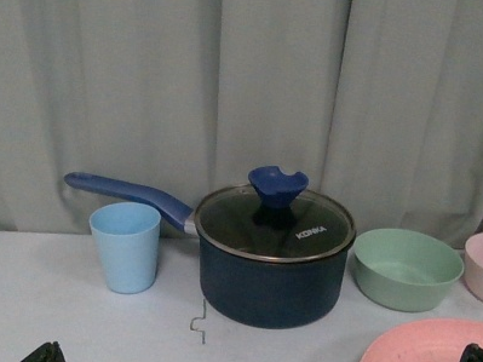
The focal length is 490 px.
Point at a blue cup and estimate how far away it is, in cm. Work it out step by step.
Position in the image: (128, 220)
Opposite edges: (125, 202), (125, 293)
Size in pixels = 293 - 202 = 91 px
Actual size ~ 10.4 cm
Distance from the camera = focal length * actual size / size in pixels = 490 * 10.4 / 91 = 56.0 cm
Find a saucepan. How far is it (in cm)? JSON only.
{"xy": [276, 280], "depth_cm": 46.7}
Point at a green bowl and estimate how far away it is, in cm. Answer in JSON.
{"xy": [408, 269], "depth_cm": 60.1}
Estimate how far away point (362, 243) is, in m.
0.597
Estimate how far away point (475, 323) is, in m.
0.458
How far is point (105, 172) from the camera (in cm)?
58.3
